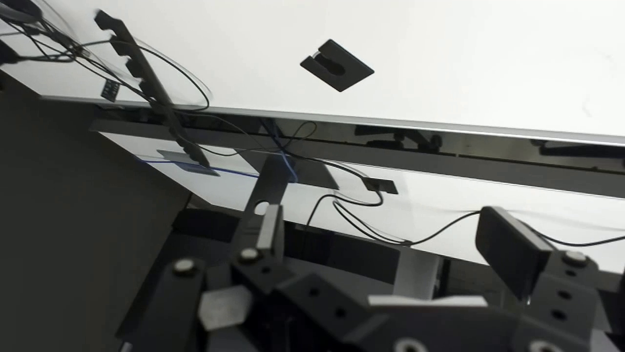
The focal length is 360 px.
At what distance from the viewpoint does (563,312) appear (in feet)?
0.280

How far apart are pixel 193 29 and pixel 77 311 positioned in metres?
1.206

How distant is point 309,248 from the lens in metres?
0.852

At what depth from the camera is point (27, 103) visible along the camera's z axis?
1.014 m

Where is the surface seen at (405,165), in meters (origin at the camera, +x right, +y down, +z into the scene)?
(0.186, -0.022, 0.712)

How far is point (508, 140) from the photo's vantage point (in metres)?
0.571

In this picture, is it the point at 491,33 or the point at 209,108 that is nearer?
the point at 491,33

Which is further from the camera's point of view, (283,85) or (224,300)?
(283,85)

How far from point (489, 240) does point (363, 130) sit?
0.548 metres

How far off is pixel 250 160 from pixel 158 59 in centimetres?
37.2

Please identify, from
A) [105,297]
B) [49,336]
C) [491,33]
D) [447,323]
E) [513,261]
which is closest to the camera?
[447,323]

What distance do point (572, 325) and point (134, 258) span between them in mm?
1601

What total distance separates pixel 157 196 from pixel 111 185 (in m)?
0.231

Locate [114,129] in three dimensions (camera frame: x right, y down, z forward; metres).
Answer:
(-0.596, -0.141, 1.086)

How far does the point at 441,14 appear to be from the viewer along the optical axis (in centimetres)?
37.1

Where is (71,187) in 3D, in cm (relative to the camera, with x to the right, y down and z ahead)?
(-79.0, 3.7, 117.6)

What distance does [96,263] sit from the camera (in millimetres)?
1305

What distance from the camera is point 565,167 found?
60.6cm

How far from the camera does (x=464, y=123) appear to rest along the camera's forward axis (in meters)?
0.533

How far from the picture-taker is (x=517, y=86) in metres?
0.434

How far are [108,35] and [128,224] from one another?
98.1cm

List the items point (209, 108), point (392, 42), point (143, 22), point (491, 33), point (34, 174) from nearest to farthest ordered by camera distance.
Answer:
point (491, 33) → point (392, 42) → point (143, 22) → point (209, 108) → point (34, 174)

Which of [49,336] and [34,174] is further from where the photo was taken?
[49,336]
